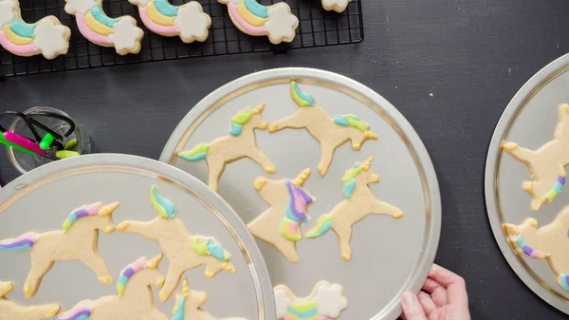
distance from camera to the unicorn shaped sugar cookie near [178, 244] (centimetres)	73.2
